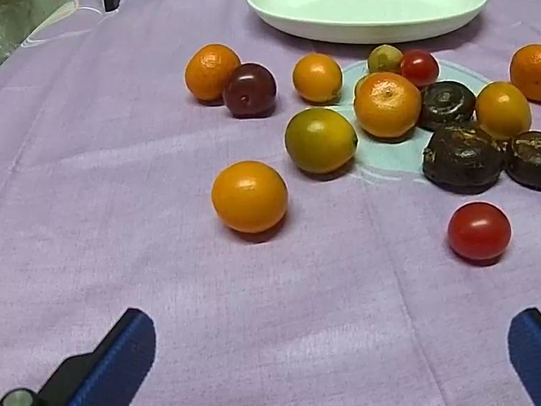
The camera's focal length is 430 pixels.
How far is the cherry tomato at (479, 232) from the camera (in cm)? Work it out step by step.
Real size ~ 2.8 cm
Edges: (479, 202), (479, 261)
Size in the image = 261 - 202 = 59 px
Depth = focal length * real size / size in the image = 430 * 2.8 / 59 = 20.4 cm
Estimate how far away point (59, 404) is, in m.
0.064
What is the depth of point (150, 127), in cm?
30.6
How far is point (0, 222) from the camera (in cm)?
23.6
